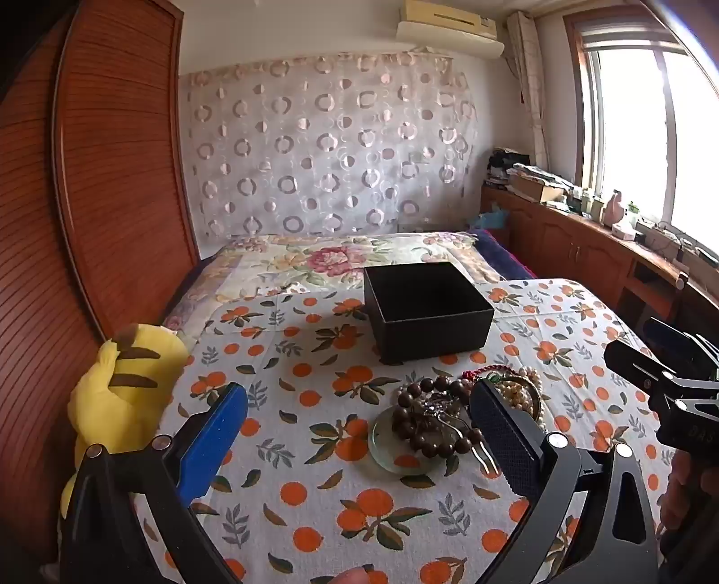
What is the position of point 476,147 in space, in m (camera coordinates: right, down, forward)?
(0.971, -1.308, 1.861)

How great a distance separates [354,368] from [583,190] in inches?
79.58

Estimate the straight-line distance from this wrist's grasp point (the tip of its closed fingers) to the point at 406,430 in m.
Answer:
0.12

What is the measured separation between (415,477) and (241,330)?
0.933 ft

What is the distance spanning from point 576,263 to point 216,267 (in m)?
1.86

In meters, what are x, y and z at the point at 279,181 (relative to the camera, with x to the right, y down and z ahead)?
(-0.606, -0.949, 1.893)

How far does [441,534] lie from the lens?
142 mm

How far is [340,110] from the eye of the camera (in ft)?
5.45

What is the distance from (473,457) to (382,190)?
83.14 inches

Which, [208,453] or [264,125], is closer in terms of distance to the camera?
[208,453]

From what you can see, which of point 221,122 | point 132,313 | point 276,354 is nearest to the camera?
point 276,354

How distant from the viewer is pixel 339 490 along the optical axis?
17.9 cm

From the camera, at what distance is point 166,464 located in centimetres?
5.2

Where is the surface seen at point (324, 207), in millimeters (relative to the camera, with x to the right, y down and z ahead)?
(-266, -768, 2048)

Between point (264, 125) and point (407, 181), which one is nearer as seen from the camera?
point (264, 125)

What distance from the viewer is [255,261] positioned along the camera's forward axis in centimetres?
119.1

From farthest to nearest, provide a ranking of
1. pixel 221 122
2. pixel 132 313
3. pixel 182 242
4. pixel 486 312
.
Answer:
pixel 221 122 > pixel 182 242 > pixel 132 313 > pixel 486 312

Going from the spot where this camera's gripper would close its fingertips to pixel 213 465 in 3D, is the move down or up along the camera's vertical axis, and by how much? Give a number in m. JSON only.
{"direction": "down", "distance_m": 0.018}

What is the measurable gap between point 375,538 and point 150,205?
116.5cm

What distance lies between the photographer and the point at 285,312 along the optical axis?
0.39 metres

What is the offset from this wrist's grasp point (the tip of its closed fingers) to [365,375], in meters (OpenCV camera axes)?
(0.007, 0.038, 0.154)

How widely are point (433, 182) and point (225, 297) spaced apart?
182.0 cm

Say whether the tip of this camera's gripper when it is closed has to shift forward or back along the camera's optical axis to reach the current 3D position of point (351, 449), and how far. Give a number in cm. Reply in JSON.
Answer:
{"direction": "forward", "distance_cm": 8.1}

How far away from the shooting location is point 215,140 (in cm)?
163.0

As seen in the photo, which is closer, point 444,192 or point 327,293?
point 327,293

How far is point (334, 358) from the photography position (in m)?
0.31

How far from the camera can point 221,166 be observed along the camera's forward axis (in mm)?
1751
